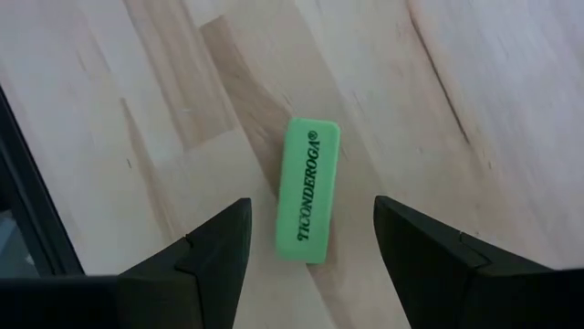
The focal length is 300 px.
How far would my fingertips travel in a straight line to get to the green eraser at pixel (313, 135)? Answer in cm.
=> Roughly 2.9 cm
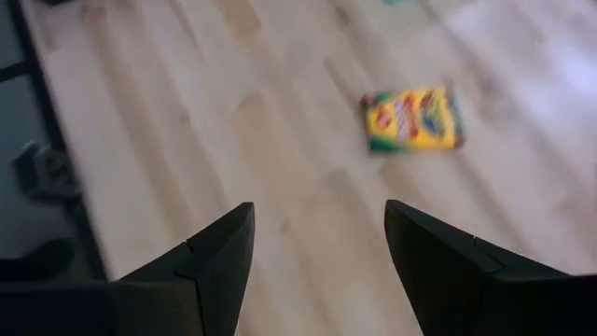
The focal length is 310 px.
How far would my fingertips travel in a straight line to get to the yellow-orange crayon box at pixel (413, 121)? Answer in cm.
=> Roughly 28.0 cm
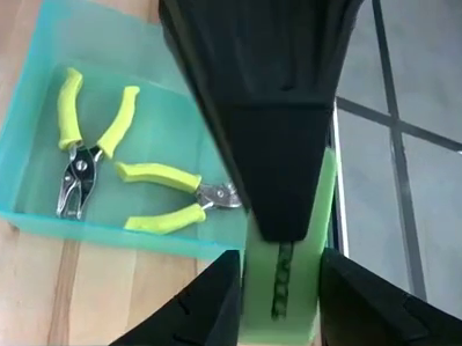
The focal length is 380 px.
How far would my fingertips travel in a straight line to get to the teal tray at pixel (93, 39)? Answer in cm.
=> Roughly 30.6 cm
